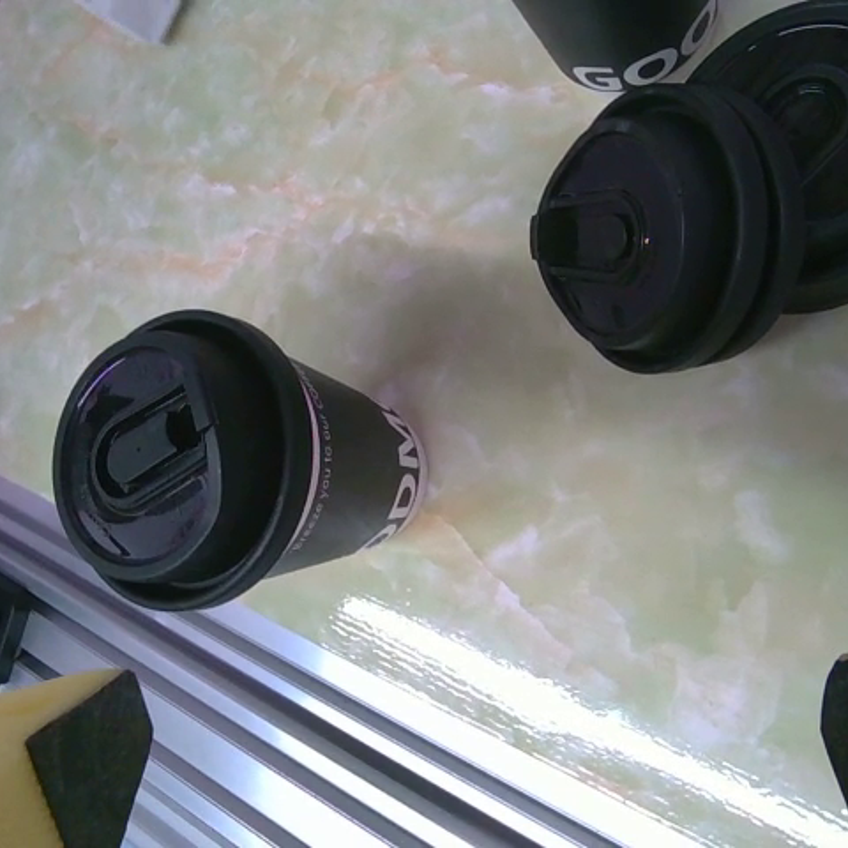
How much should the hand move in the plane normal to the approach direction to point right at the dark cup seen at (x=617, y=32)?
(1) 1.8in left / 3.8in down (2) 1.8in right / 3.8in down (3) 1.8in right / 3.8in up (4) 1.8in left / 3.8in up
(3)
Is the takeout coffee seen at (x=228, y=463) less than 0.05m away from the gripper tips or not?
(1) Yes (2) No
(2)
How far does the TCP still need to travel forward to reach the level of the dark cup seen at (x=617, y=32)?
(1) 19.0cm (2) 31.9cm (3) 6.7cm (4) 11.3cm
(1)
